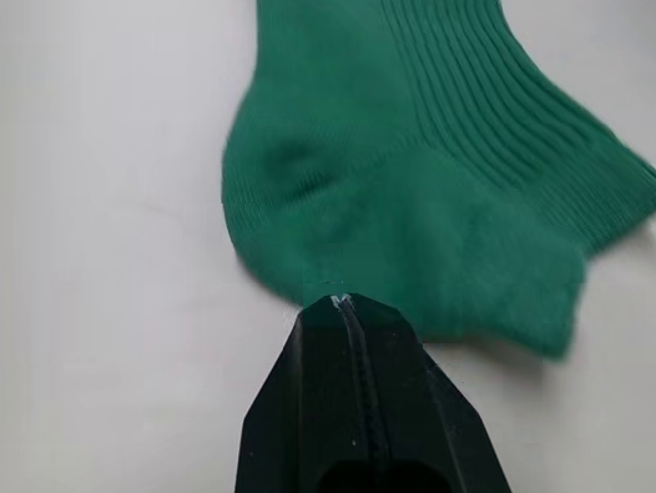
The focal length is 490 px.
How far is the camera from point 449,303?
3.78 inches

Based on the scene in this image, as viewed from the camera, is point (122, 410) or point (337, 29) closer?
point (122, 410)

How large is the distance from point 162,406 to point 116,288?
28 mm

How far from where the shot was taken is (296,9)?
0.471 feet

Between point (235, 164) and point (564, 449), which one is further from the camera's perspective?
point (235, 164)

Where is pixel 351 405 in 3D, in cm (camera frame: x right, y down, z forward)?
(0.3, 2.0, 6.1)

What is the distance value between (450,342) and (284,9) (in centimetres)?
10.7

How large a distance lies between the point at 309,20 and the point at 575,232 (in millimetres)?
92

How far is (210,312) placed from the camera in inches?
4.01

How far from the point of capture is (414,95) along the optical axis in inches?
5.22

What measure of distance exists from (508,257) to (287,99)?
0.068 meters

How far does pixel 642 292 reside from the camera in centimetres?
11.1

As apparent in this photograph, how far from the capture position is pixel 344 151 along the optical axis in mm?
120

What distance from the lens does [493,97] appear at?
13.5 centimetres

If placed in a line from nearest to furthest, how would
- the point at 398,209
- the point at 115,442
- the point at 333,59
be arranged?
the point at 115,442 → the point at 398,209 → the point at 333,59

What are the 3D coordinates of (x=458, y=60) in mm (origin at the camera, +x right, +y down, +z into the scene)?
(37, -53, 141)

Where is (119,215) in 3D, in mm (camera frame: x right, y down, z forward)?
(-49, -7, 111)

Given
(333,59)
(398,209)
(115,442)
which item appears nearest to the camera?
(115,442)

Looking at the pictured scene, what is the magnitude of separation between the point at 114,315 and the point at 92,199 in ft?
0.101

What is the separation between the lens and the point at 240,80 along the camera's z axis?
134mm

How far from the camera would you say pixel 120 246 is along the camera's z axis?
10.7 cm

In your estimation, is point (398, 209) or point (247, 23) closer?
point (398, 209)

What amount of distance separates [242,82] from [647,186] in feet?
0.344
